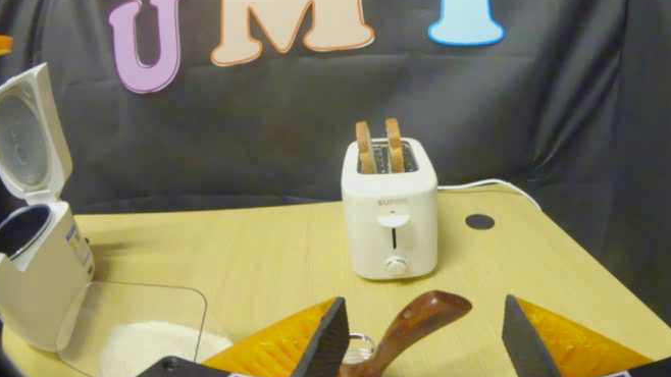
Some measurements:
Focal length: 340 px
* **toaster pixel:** (390,222)
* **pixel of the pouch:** not in the image
